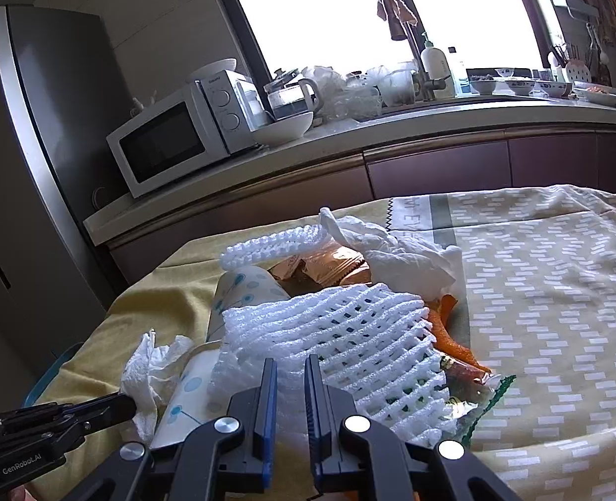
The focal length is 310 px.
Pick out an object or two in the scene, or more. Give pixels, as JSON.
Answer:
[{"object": "foam net", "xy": [335, 340]}]

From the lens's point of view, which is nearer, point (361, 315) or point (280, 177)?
point (361, 315)

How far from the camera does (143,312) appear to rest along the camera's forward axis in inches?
13.37

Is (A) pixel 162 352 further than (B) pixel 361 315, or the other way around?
(A) pixel 162 352

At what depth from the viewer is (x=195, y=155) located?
815 millimetres

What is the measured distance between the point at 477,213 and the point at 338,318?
25.1 cm

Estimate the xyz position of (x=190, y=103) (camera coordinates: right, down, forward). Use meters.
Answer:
(-0.309, -0.414, 0.728)

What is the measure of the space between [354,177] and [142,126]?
651 mm

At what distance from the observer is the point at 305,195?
25.60 inches

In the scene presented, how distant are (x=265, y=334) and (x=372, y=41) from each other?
1.319 meters

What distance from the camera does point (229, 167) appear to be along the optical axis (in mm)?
631

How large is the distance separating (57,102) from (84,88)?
0.547ft

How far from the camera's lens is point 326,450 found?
0.213 feet

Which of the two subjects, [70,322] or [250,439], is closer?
[250,439]

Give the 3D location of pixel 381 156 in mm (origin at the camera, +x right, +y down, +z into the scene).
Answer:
(151, -197, 602)

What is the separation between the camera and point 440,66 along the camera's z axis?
90.5 centimetres

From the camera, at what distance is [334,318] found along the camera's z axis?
0.139 m

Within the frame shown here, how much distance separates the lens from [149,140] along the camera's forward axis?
2.636ft
